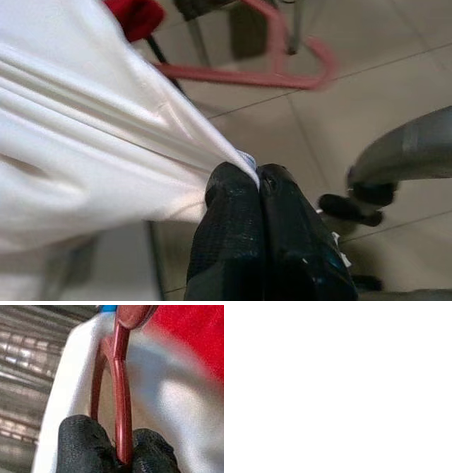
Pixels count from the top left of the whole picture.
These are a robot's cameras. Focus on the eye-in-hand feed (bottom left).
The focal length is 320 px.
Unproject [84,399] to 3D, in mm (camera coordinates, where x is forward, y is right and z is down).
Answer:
(123, -11, 4)

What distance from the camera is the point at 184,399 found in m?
0.14

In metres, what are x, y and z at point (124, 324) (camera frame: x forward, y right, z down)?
(0.087, 0.003, -0.017)

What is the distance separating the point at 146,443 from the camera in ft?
0.28

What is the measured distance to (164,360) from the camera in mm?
133

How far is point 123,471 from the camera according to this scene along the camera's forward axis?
7.4 cm

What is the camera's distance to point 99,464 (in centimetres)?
6.7

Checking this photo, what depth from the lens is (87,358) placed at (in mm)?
121

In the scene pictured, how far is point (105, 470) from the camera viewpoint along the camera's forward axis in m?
0.07

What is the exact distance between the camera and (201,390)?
139 millimetres

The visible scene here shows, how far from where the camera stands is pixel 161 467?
0.07 m

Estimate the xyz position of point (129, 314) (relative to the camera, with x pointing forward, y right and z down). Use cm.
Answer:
(8.3, 0.4, -1.9)
